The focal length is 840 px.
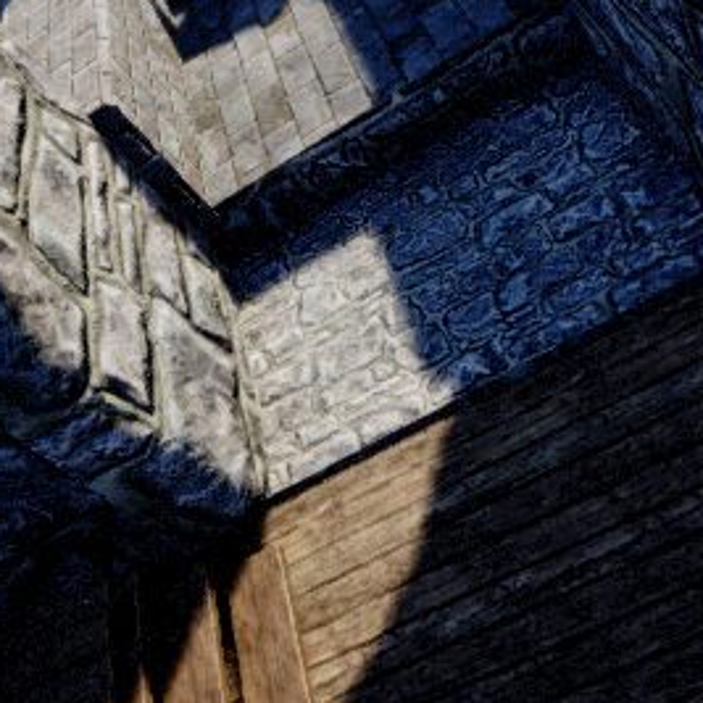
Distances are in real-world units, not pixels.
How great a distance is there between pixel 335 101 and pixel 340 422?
7.48 feet

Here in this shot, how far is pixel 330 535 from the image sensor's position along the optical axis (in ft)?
14.6

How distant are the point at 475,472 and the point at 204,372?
1587mm

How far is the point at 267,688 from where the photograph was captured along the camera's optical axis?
3998mm

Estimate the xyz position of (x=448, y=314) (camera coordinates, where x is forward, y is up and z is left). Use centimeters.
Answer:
(486, 21, -56)

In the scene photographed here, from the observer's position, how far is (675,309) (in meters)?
4.17

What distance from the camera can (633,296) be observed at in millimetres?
4345

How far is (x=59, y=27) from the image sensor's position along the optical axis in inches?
235

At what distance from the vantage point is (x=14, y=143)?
400 cm

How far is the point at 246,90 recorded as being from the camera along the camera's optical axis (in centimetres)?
636

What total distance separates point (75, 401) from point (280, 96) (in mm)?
3369

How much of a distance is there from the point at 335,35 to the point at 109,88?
1.84 m

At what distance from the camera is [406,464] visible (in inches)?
175

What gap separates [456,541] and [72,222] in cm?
244

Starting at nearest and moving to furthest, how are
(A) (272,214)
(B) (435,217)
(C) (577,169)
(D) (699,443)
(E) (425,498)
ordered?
1. (D) (699,443)
2. (E) (425,498)
3. (C) (577,169)
4. (B) (435,217)
5. (A) (272,214)

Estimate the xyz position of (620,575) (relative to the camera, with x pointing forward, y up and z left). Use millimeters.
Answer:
(3627, -961, -1152)

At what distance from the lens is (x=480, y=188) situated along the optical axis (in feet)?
17.3

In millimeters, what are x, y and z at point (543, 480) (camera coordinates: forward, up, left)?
(4026, -615, -915)

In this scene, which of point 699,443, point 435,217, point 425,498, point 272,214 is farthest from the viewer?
point 272,214

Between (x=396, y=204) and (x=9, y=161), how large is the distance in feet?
8.28

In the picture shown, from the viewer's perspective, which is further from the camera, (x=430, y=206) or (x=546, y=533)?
(x=430, y=206)

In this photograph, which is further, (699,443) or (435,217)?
(435,217)

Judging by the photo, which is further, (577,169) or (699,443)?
(577,169)
